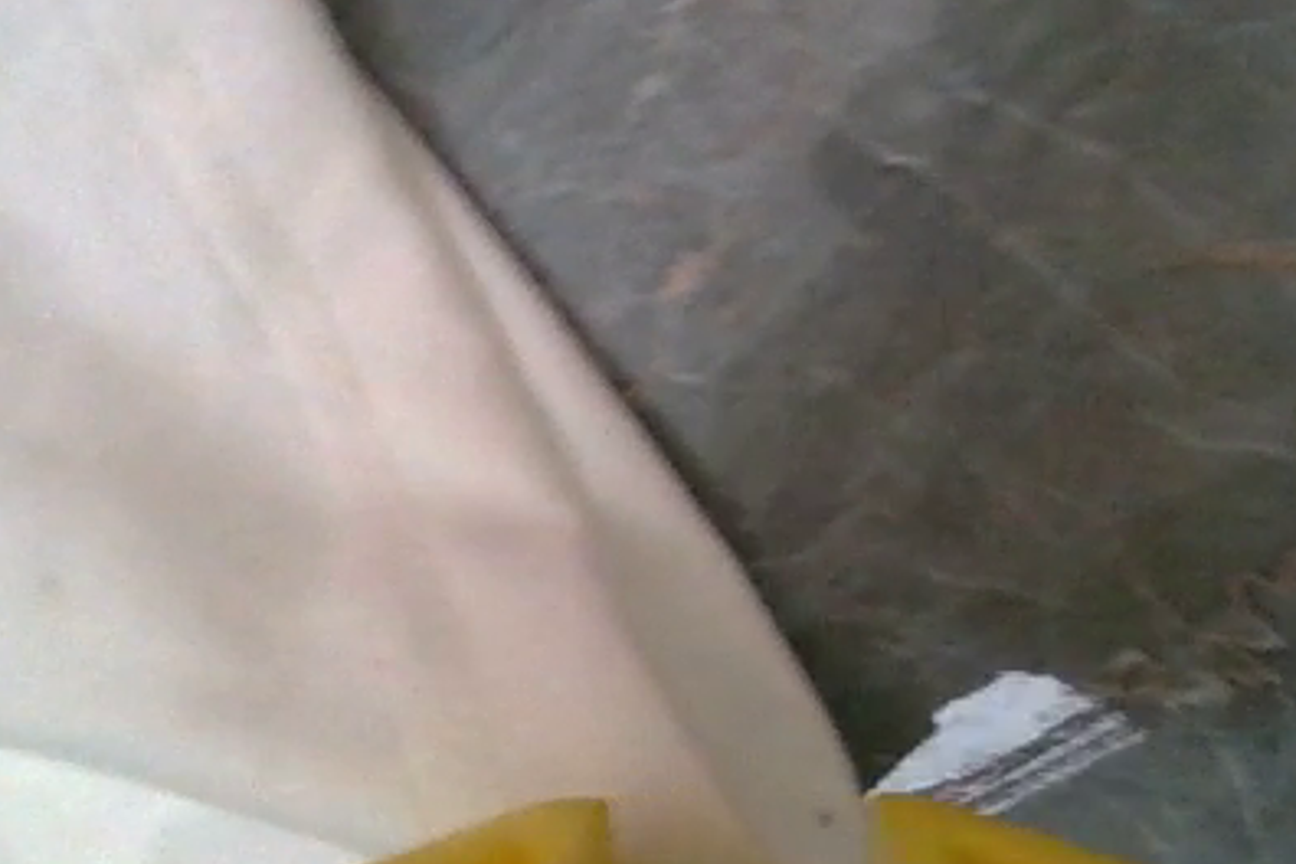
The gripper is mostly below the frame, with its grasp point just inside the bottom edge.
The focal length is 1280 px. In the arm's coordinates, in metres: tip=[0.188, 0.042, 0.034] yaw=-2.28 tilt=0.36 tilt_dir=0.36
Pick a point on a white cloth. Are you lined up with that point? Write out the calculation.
White cloth: pixel (139, 433)
Where the gripper would land: (813, 712)
Gap right in the image ≈ -0.067 m
Gap up in the image ≈ 0.019 m
Image right, in the arm's axes = (cos(yaw), sin(yaw)) = (cos(-2.28), sin(-2.28)) = (-0.651, -0.759)
Image up, in the arm's axes = (-sin(yaw), cos(yaw)) = (0.759, -0.651)
Move = gap right * image right + gap up * image up = -0.067 * (-0.651, -0.759) + 0.019 * (0.759, -0.651) = (0.058, 0.038) m
Goal = tip + move = (0.188, 0.042) + (0.058, 0.038) = (0.246, 0.080) m
Length of the move = sqrt(0.058^2 + 0.038^2) = 0.069 m
Lined up (within 0.02 m)? 0.069 >= 0.02, so no
